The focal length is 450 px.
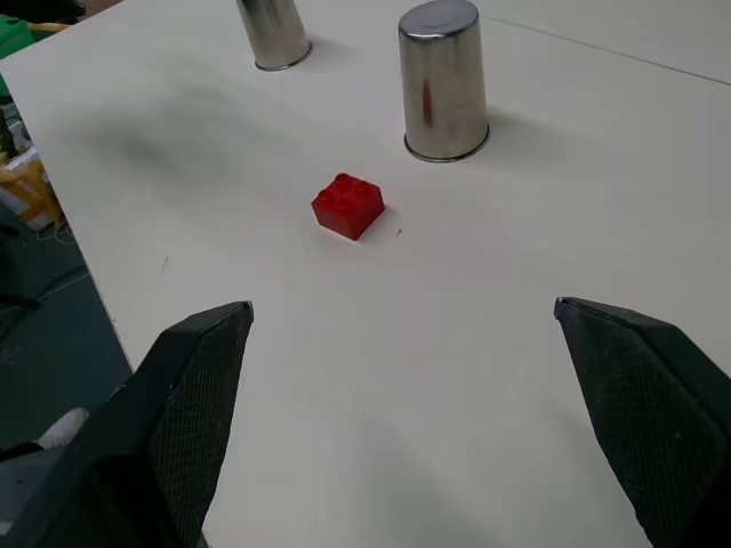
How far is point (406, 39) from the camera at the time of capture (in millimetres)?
253

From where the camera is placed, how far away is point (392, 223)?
276 millimetres

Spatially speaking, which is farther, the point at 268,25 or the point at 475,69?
the point at 268,25

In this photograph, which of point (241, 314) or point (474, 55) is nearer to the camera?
point (241, 314)

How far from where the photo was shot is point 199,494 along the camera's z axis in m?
0.070

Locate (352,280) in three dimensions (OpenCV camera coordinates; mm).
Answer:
(-4, 4, 255)

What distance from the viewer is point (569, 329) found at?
0.098 metres

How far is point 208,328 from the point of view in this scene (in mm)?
78

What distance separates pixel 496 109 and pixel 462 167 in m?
0.064

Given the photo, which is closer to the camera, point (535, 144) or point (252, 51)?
point (535, 144)

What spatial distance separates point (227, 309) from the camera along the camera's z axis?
0.306ft

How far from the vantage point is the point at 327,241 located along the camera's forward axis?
10.92 inches

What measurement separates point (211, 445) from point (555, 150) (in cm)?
27.9

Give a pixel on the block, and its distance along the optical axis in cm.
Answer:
[348,207], 26.4 cm

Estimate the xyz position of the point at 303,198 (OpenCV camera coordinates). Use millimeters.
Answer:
(-38, -51, 306)

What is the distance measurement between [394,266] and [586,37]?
0.262m

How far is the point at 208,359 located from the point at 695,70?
37.3cm

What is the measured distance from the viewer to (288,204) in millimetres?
304
